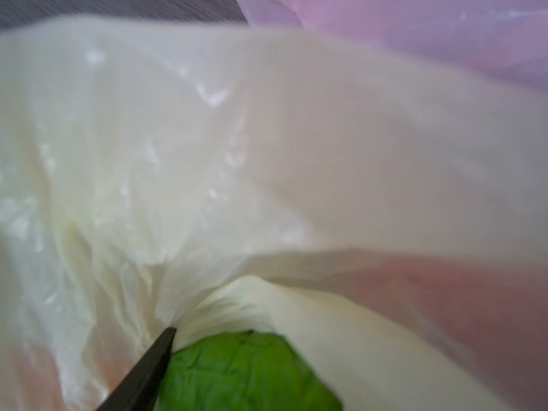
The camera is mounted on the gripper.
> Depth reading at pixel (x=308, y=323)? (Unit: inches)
Roughly 3.1 inches.
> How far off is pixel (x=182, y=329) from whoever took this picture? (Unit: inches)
Roughly 3.1 inches.
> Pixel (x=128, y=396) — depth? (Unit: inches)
Roughly 2.1 inches.
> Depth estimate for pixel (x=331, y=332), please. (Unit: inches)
Roughly 3.1 inches.
